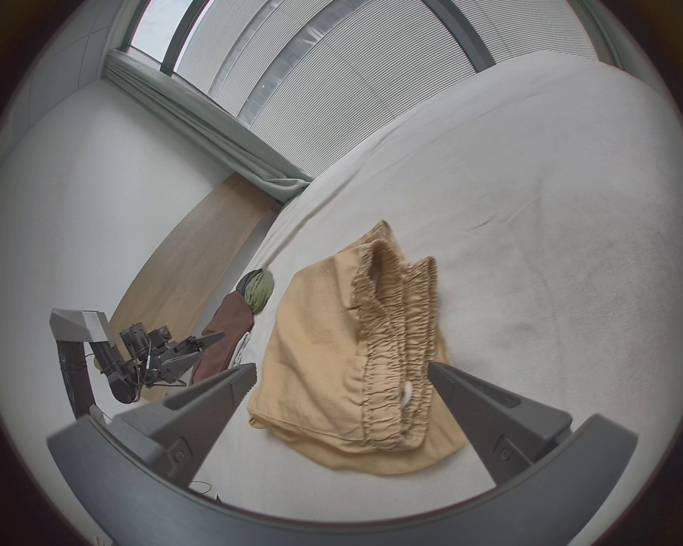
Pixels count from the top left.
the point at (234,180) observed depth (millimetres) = 1138
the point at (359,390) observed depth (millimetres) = 120
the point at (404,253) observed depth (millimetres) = 209
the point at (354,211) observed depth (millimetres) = 383
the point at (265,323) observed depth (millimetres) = 394
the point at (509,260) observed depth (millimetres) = 117
